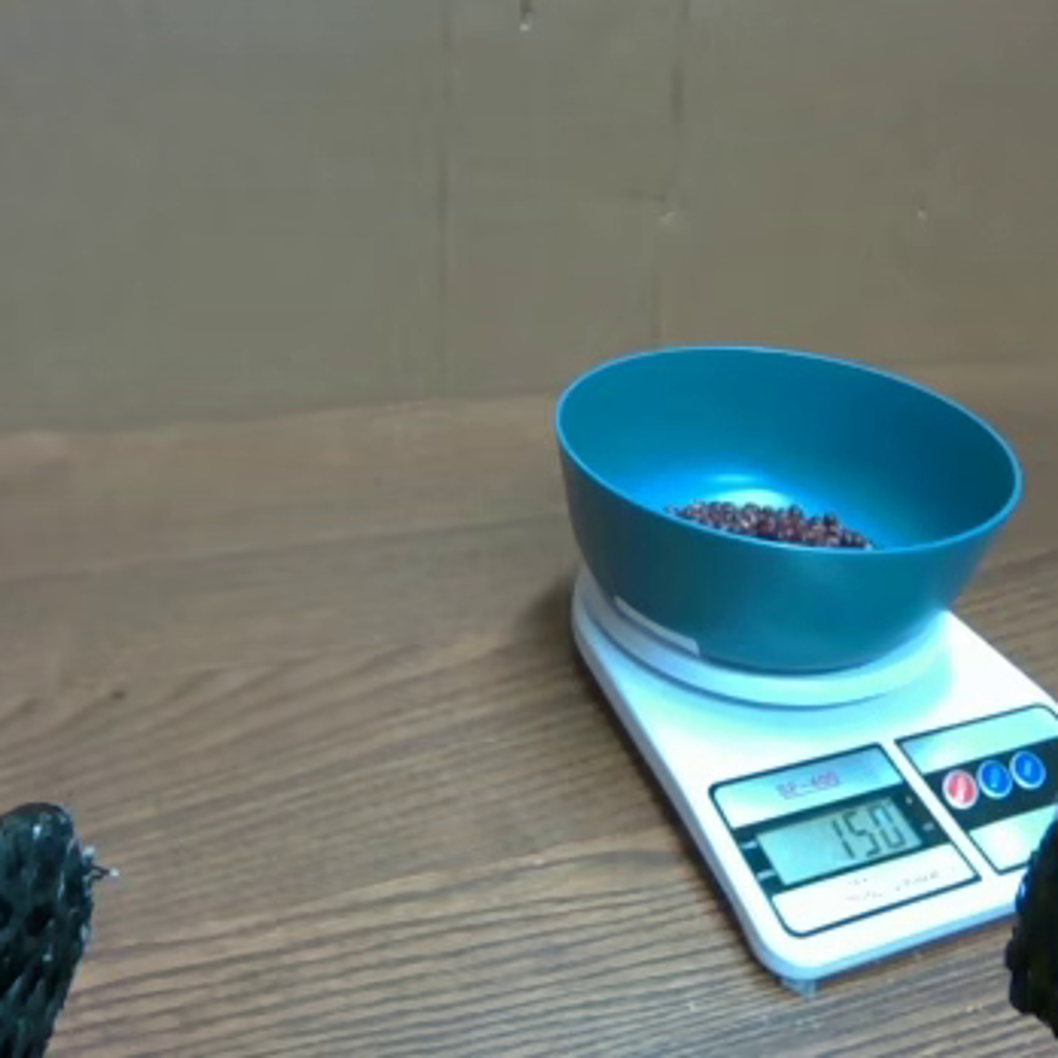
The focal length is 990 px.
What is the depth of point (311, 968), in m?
0.276
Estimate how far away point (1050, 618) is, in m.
0.454
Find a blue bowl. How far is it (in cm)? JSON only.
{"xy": [746, 424], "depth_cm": 44.0}
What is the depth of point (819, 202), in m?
0.661
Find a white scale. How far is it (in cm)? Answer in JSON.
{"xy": [861, 782], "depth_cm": 32.3}
